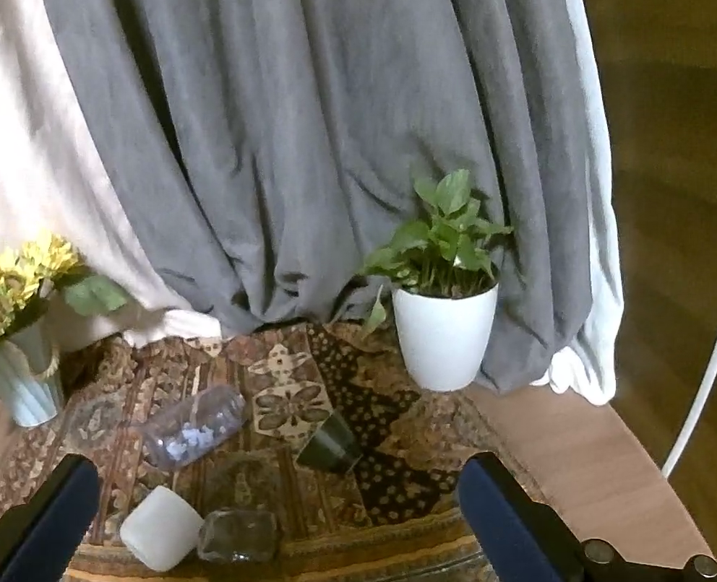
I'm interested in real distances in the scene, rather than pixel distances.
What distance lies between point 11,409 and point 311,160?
56.2 centimetres

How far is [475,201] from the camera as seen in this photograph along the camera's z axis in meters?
0.55

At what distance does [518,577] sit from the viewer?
0.07 m

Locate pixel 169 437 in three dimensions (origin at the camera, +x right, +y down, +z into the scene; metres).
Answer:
(-0.204, 0.161, 0.436)

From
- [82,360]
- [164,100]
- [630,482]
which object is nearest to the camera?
[630,482]

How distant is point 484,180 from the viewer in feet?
1.75

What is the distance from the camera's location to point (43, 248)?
0.49 meters

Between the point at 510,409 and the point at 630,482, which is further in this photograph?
the point at 510,409

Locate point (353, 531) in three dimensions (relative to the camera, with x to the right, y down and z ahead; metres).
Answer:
(0.002, 0.234, 0.390)

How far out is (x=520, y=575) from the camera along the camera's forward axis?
7.5cm

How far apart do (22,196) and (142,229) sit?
0.668ft

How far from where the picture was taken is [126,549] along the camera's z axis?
349 mm

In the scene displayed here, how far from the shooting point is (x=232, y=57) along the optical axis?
511 millimetres

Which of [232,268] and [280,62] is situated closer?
[280,62]

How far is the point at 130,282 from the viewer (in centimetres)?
62.0

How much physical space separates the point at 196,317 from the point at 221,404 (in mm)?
250

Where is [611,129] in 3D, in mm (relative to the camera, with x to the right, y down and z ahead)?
(326, -204, 467)

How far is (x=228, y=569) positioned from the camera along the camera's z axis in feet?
1.13

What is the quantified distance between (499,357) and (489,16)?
432mm

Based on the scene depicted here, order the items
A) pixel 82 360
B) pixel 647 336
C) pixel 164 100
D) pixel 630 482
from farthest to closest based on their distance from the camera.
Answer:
pixel 82 360, pixel 164 100, pixel 647 336, pixel 630 482

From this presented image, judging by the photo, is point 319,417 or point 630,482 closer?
point 630,482

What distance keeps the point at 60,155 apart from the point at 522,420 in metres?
0.74

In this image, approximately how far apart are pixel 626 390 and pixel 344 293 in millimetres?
444
